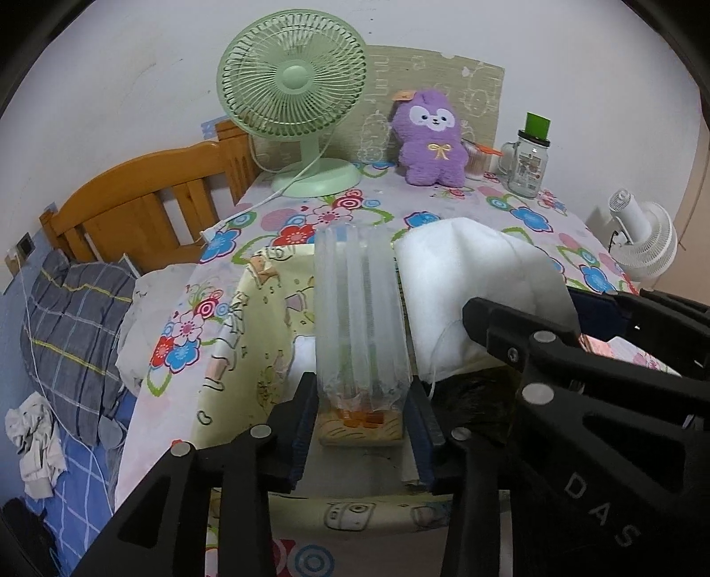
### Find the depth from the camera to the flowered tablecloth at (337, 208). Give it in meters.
0.404 meters

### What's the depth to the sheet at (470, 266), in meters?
0.111 meters

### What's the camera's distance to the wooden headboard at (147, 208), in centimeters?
54.2 centimeters

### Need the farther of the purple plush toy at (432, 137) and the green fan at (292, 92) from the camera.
the purple plush toy

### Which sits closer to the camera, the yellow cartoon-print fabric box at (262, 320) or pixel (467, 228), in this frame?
pixel (467, 228)

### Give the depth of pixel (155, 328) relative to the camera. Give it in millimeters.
345 millimeters

